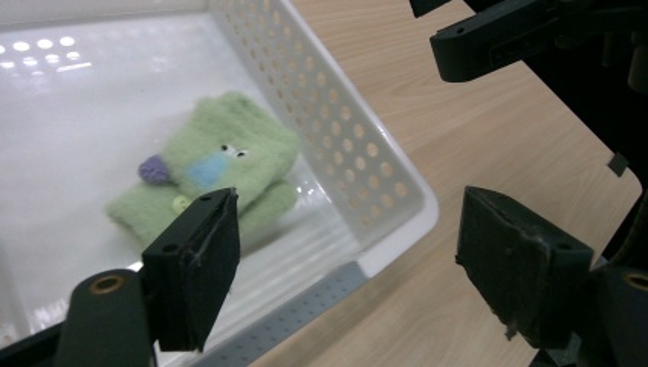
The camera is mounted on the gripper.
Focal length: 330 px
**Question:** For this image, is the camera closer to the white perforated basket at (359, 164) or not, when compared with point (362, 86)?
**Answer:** yes

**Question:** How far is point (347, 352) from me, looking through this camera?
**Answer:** 0.211 m

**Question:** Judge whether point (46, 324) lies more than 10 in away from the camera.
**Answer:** no

